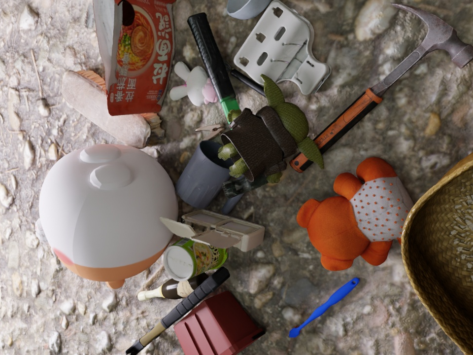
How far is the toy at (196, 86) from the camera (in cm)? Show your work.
Edge pixels: (169, 93), (216, 93)
True size across the view ~ 9.0 cm
Apparent size = 216 - 169 = 47 px
Focal length ~ 450 px
Depth = focal length * true size / apparent size = 450 * 9.0 / 47 = 86.2 cm
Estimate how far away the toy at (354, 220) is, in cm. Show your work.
Edge pixels: (312, 244), (406, 188)
True size across the view ~ 17.5 cm
Apparent size = sqrt((406 - 312)**2 + (244 - 188)**2) = 109 px
Depth = focal length * true size / apparent size = 450 * 17.5 / 109 = 72.2 cm
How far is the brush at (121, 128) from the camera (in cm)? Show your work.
Edge pixels: (63, 75), (161, 141)
True size across the view ~ 25.1 cm
Apparent size = sqrt((161 - 63)**2 + (141 - 75)**2) = 118 px
Depth = focal length * true size / apparent size = 450 * 25.1 / 118 = 95.7 cm
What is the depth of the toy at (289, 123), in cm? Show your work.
Edge pixels: (268, 76), (268, 182)
True size across the view ~ 17.2 cm
Apparent size = 182 - 76 = 106 px
Depth = focal length * true size / apparent size = 450 * 17.2 / 106 = 73.0 cm
